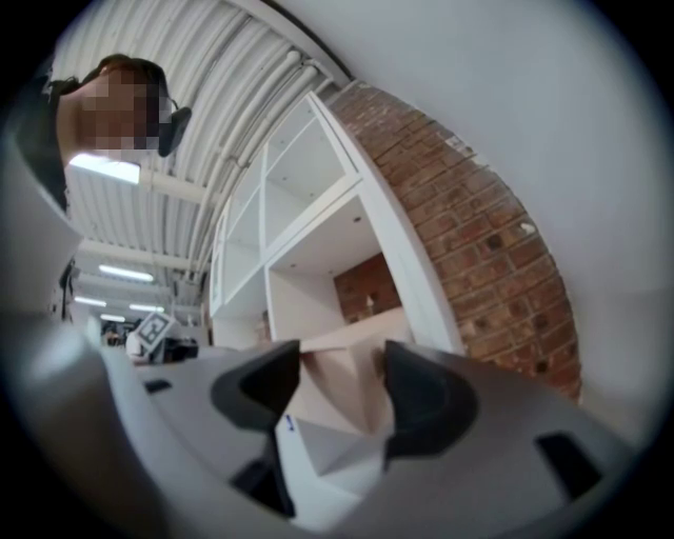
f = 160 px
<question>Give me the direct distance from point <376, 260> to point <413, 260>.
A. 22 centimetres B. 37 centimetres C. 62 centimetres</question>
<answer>B</answer>
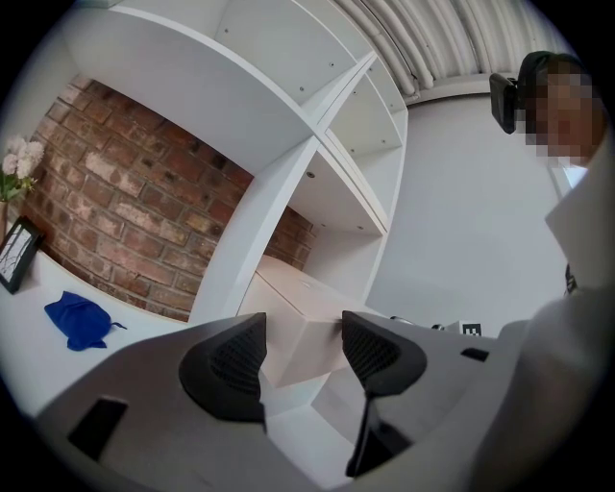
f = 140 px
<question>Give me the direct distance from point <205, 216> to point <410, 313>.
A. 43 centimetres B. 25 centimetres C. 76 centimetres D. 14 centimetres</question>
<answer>C</answer>
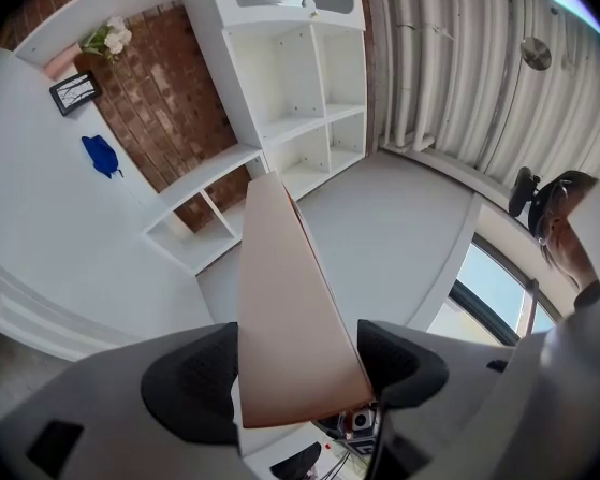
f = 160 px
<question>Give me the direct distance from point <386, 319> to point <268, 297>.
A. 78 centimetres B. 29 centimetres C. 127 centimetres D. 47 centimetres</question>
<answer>A</answer>
